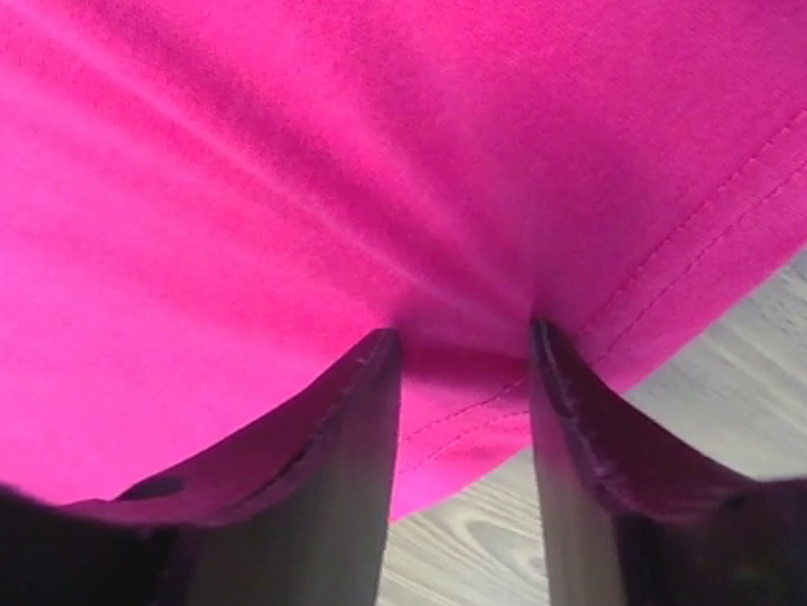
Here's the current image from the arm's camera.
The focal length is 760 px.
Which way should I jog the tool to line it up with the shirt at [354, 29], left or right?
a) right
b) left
b)
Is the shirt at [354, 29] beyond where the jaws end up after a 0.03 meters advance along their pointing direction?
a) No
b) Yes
a)
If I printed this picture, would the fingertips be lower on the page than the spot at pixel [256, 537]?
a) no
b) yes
a)
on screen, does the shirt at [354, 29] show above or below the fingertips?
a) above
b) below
a)
